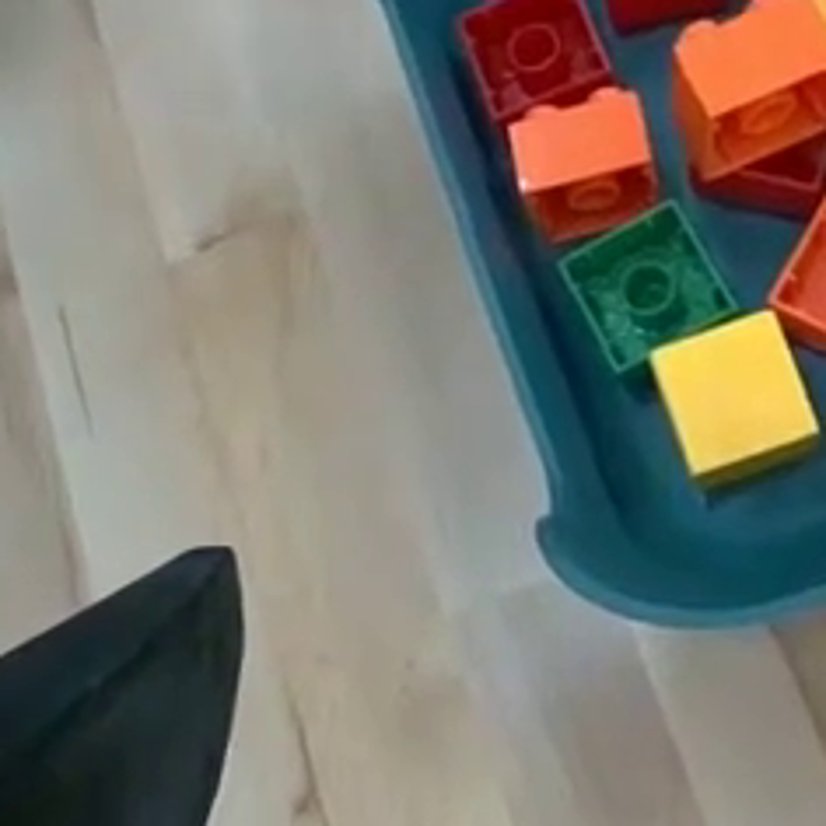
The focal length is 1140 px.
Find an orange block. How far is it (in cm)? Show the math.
Position in the image: (764, 57)
Edges: (730, 19), (785, 147)
Apparent size = sqrt((785 - 730)**2 + (147 - 19)**2) = 139 px
Physical size ~ 3.1 cm
Distance from the camera = focal length * physical size / apparent size = 1140 * 3.1 / 139 = 25.4 cm
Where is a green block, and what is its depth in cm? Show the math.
Position in the image: (645, 285)
Edges: (588, 318), (706, 256)
Apparent size = sqrt((706 - 588)**2 + (318 - 256)**2) = 133 px
Physical size ~ 3.2 cm
Distance from the camera = focal length * physical size / apparent size = 1140 * 3.2 / 133 = 27.4 cm
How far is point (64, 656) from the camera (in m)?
0.081
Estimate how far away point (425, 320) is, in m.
0.306
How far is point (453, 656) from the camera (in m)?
0.286
